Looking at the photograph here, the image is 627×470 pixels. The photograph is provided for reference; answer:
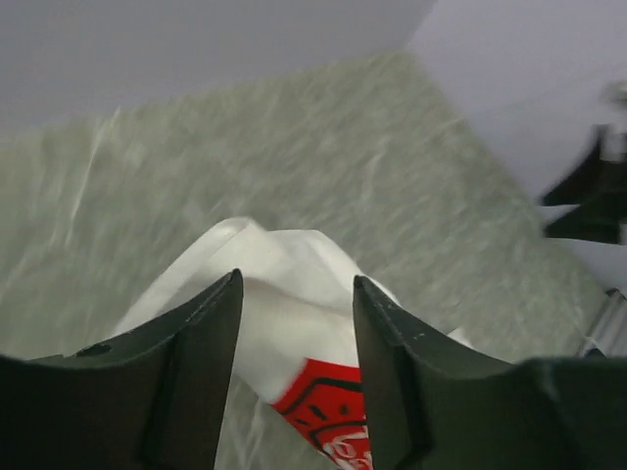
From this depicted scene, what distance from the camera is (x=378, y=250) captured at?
62.9cm

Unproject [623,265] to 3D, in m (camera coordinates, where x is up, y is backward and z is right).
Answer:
(-0.056, -0.747, 0.614)

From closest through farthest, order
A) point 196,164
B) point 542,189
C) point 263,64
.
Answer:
point 196,164 < point 263,64 < point 542,189

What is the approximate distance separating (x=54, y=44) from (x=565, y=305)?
2.946 feet

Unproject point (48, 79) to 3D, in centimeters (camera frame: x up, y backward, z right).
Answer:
(17.7, -42.6, -29.6)

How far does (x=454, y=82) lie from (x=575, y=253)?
446 millimetres

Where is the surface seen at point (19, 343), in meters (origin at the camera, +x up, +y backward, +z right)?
(-0.110, -0.393, -0.304)

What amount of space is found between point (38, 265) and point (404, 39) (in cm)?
83.3

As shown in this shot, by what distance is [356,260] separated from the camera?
1.974ft

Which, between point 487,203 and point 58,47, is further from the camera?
point 487,203

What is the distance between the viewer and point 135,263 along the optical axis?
476 millimetres

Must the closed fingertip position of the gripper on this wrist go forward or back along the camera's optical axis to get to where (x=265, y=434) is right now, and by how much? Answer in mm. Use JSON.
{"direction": "forward", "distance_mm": 288}

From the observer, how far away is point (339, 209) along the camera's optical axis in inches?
25.21

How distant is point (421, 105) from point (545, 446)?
0.938 metres

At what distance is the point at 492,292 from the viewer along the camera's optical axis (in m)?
0.679

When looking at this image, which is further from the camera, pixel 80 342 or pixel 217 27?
pixel 217 27

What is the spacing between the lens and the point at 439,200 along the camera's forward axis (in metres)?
0.745

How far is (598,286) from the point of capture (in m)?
0.800

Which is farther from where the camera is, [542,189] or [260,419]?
[542,189]

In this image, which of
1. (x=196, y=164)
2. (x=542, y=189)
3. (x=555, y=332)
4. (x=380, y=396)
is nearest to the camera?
(x=380, y=396)

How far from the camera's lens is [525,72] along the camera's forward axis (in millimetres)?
726

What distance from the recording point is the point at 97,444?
0.186 feet

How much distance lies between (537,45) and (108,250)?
791 millimetres

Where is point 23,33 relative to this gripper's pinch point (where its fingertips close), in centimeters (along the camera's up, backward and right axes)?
(21.8, -22.3, -27.8)

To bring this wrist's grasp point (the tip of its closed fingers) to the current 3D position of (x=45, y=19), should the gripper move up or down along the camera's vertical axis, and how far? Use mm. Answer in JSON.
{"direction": "up", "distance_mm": 233}

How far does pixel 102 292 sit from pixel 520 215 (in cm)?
79.6

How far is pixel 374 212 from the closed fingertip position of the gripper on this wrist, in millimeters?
533
